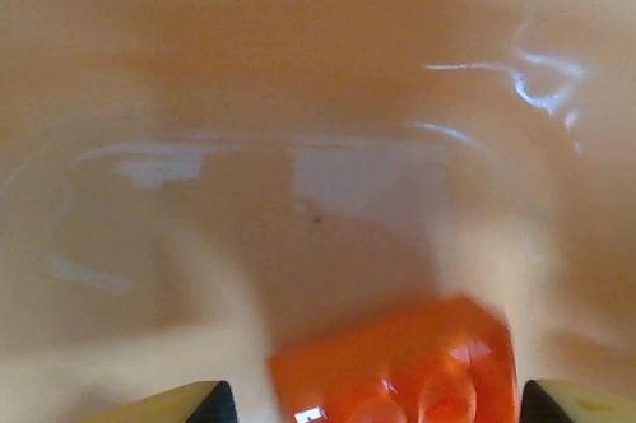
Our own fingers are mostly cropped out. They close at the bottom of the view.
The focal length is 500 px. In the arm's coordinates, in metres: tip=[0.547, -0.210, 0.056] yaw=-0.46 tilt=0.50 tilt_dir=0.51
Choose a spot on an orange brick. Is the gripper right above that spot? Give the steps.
Orange brick: at (399, 407)
Going straight down, the gripper lands at: (374, 399)
Gap right in the image ≈ 0.005 m
Gap up in the image ≈ -0.002 m
Image right, in the arm's axes = (cos(yaw), sin(yaw)) = (cos(-0.46), sin(-0.46)) = (0.896, -0.444)
Image up, in the arm's axes = (-sin(yaw), cos(yaw)) = (0.444, 0.896)
Move = gap right × image right + gap up × image up = 0.005 × (0.896, -0.444) + (-0.002) × (0.444, 0.896) = (0.004, -0.004) m
Goal = tip + move = (0.547, -0.210) + (0.004, -0.004) = (0.551, -0.214) m
Distance to move = √(0.004² + (-0.004)²) = 0.006 m
Lined up (within 0.02 m)? 0.006 < 0.02, so yes
